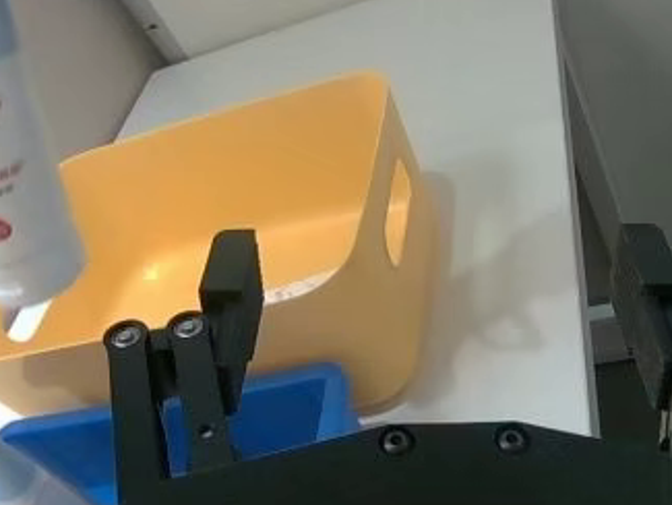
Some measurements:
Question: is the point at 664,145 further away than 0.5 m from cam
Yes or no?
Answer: Yes

